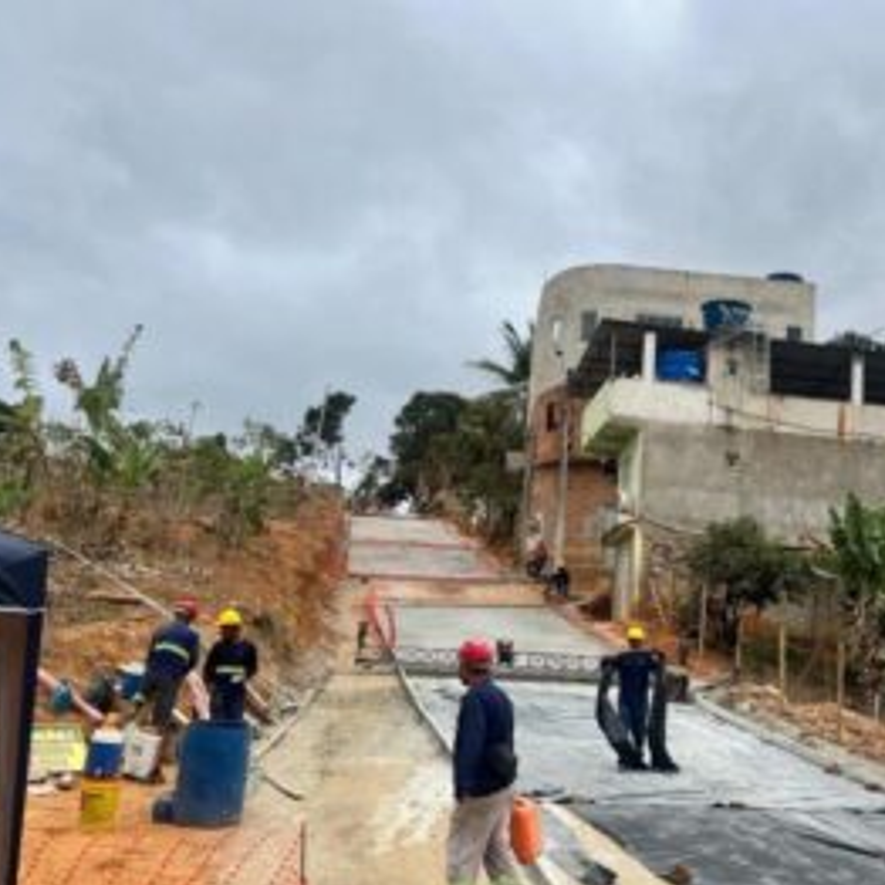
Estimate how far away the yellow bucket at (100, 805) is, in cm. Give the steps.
Edges: (99, 778), (99, 828)
Real size ≈ 36.6 cm
Size in pixels = 828 - 778 = 50 px
Focal length ≈ 1350 px
Distance = focal length · real size / size in pixels = 1350 · 36.6 / 50 = 988.2 cm
